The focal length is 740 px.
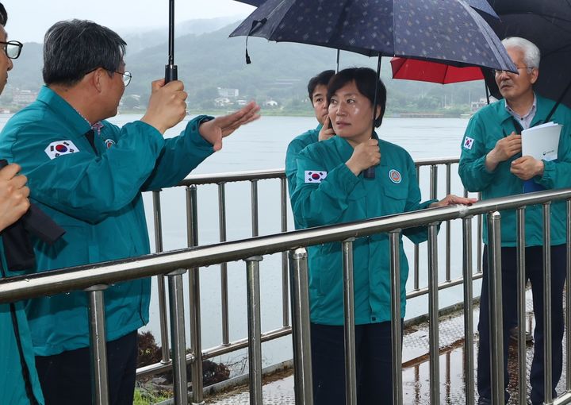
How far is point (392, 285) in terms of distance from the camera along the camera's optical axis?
205 centimetres

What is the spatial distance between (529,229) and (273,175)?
130 centimetres

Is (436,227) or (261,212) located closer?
(436,227)

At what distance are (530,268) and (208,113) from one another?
5.28 feet

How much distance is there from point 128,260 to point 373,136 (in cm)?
142

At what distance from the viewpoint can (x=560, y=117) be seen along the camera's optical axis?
326cm

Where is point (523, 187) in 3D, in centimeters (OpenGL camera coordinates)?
(103, 7, -319)

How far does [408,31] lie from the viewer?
2369 millimetres

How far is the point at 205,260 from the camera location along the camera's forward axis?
61.8 inches

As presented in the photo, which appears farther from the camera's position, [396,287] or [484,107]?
[484,107]

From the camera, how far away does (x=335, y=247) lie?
8.01ft

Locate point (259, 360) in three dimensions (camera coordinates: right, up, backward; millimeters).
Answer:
(-60, -369, -1725)

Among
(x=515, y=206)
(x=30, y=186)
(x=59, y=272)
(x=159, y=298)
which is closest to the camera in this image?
(x=59, y=272)

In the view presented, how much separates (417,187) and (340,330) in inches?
25.0

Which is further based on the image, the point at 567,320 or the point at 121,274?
the point at 567,320

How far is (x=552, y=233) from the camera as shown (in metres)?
3.16

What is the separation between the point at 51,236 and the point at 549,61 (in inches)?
101

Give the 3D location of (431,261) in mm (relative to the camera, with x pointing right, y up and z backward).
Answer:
(435, -177, -2199)

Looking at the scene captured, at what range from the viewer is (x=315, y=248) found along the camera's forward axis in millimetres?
2486

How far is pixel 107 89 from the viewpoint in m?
2.15

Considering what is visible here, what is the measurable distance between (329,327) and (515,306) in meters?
1.16

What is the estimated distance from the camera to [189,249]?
1552 mm

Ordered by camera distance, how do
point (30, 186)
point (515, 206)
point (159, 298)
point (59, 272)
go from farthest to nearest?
point (159, 298), point (515, 206), point (30, 186), point (59, 272)
